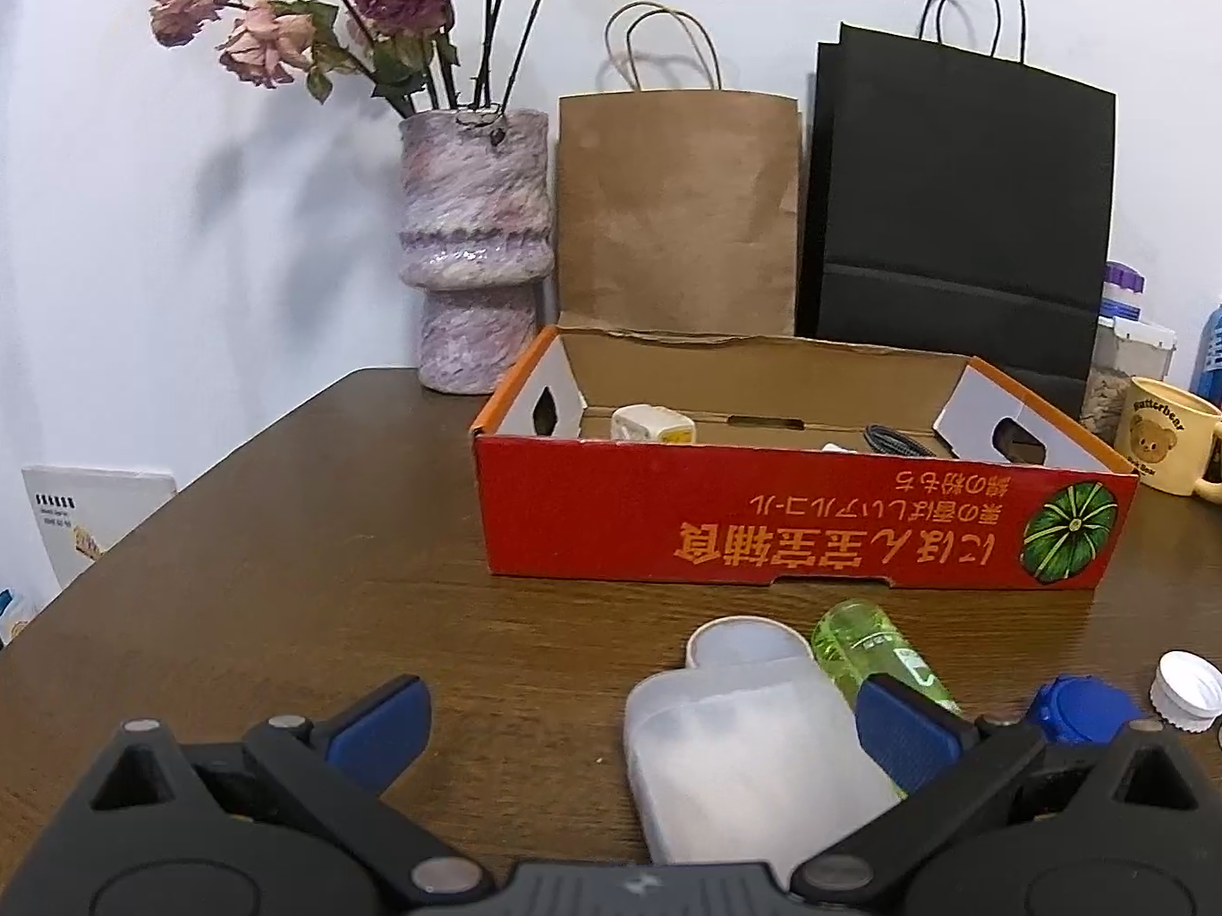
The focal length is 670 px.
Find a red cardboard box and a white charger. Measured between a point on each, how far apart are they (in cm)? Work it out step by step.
Red cardboard box: at (793, 528), depth ≈ 28.8 cm
White charger: at (654, 425), depth ≈ 37.5 cm
Offset across the image ≈ 8.2 cm
Depth offset = 37.5 - 28.8 = 8.7 cm
Straight-line distance = √(offset across the image² + depth offset²) = √(8.2² + 8.7²) = 12.0 cm
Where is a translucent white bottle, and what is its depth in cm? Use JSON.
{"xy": [739, 751], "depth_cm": 16.9}
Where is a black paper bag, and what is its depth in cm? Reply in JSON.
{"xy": [958, 215], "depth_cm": 44.5}
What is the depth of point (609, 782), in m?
0.20
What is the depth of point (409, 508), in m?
0.36
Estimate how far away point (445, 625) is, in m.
0.27
